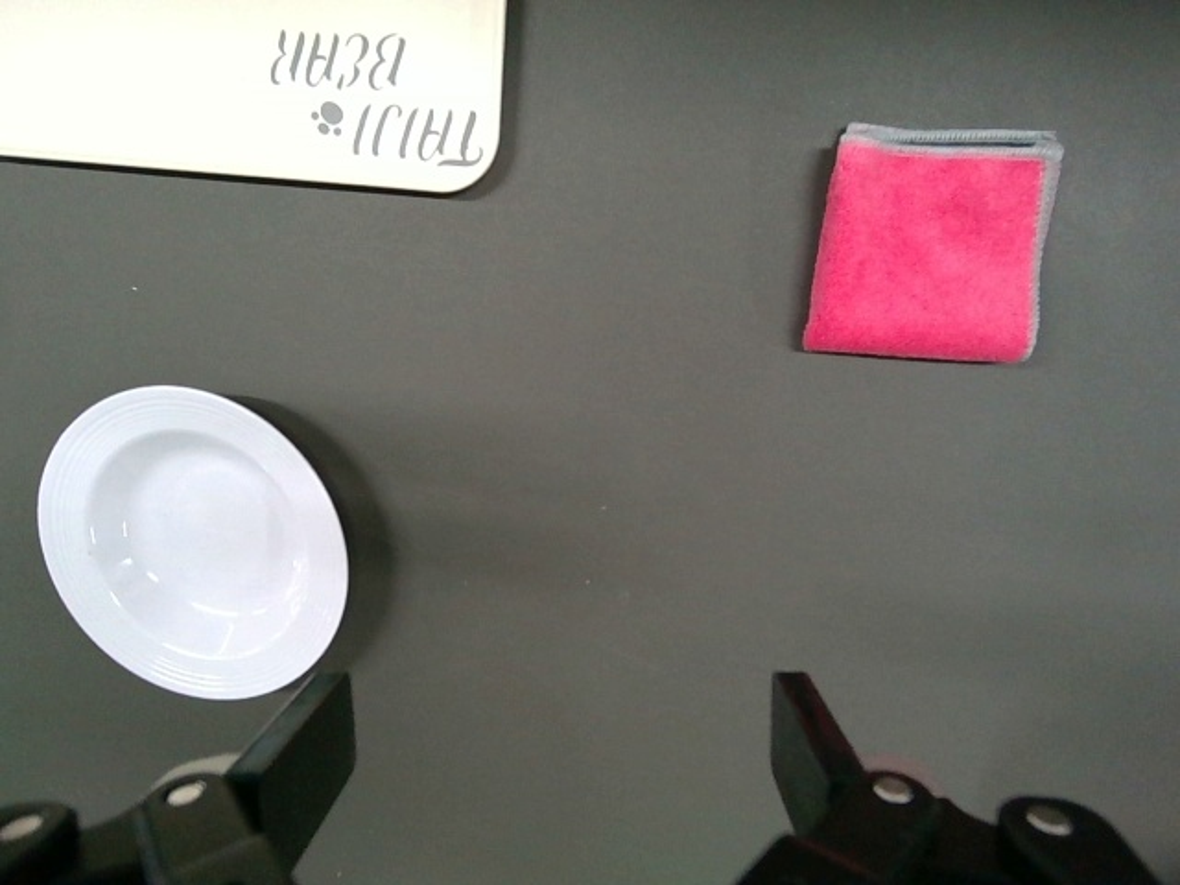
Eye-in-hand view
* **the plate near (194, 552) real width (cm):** 22
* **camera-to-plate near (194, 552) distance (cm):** 49
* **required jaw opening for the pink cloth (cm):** 12
